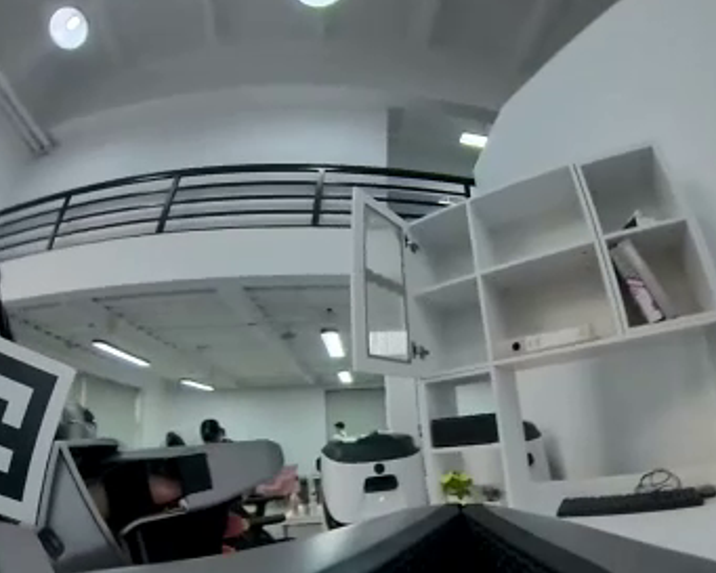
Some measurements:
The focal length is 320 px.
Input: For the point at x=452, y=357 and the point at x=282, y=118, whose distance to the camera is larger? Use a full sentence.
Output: Measured from the camera, the farther of the point at x=452, y=357 and the point at x=282, y=118 is the point at x=282, y=118.
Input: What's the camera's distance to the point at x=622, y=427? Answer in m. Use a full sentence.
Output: The image puts the point at x=622, y=427 at a depth of 0.97 meters.
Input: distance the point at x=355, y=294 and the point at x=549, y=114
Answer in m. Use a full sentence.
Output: In the real scene, the point at x=355, y=294 and the point at x=549, y=114 are separated by 1.92 meters, point to point.
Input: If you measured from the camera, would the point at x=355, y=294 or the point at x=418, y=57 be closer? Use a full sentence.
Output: When the point at x=355, y=294 and the point at x=418, y=57 are compared by distance to the camera, the closer is the point at x=355, y=294.
